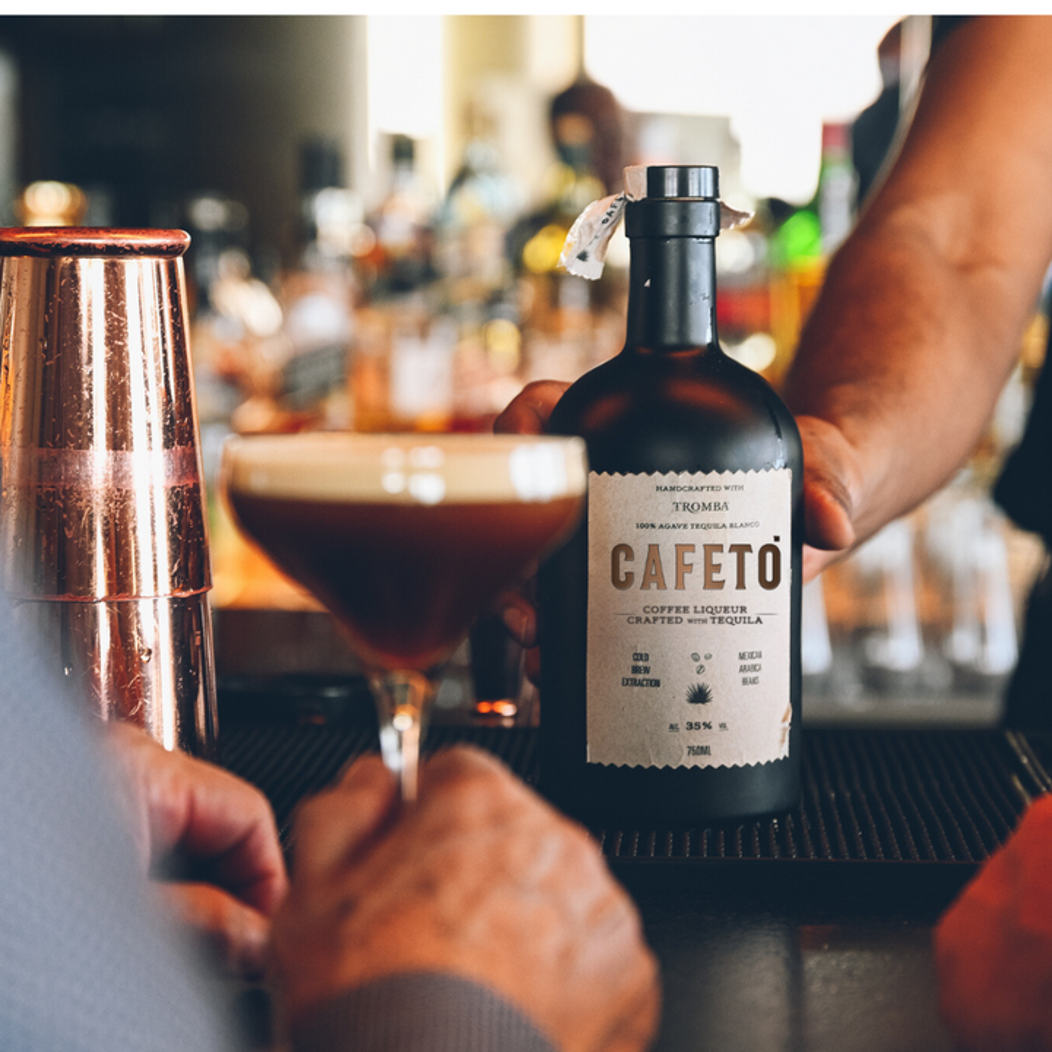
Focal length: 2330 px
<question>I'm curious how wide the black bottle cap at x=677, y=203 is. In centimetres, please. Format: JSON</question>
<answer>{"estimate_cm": 3.4}</answer>
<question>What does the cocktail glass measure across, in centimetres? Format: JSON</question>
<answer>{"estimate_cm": 10.3}</answer>
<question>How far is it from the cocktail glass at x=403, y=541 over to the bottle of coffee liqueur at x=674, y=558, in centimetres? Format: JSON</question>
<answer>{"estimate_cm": 15.5}</answer>
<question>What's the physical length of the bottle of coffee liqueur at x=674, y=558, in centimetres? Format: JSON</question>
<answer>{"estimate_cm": 22.5}</answer>
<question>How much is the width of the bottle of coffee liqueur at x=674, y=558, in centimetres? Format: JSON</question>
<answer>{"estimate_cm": 8.2}</answer>
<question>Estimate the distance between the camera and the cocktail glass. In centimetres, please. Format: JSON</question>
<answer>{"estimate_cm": 65.5}</answer>
